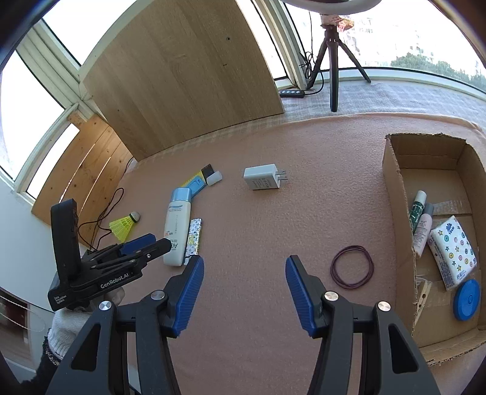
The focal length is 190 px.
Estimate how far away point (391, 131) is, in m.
0.235
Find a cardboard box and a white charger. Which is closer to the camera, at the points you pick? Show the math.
Cardboard box: at (395, 170), depth ≈ 15.3 cm
White charger: at (262, 177), depth ≈ 26.7 cm
Depths: 15.3 < 26.7
Answer: cardboard box
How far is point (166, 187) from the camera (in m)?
0.424
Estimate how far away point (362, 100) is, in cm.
30.3
